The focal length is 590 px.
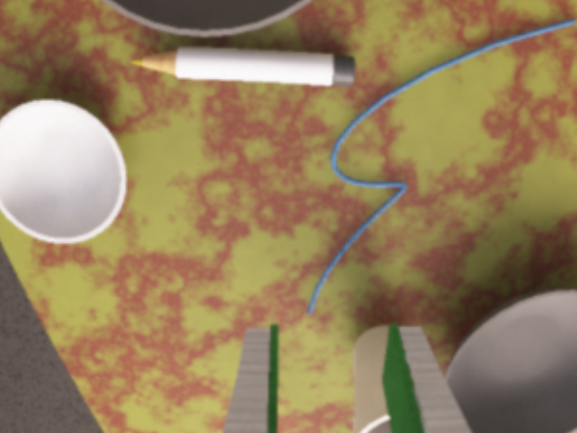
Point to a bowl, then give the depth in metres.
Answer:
(54,171), 0.381 metres

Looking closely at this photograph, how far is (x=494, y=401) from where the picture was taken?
1.527 ft

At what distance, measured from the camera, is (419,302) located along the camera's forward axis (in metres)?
0.434

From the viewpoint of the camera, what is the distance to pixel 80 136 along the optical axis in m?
0.371

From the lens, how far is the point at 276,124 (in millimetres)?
375

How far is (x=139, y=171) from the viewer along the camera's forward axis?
0.387m

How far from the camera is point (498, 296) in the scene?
0.432 metres

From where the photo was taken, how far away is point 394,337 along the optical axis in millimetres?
105

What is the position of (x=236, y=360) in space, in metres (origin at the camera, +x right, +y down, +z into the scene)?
(-0.041, 0.113, 0.455)

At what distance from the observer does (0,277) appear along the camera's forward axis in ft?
4.910

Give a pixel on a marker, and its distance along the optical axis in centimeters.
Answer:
[253,64], 34.0 centimeters
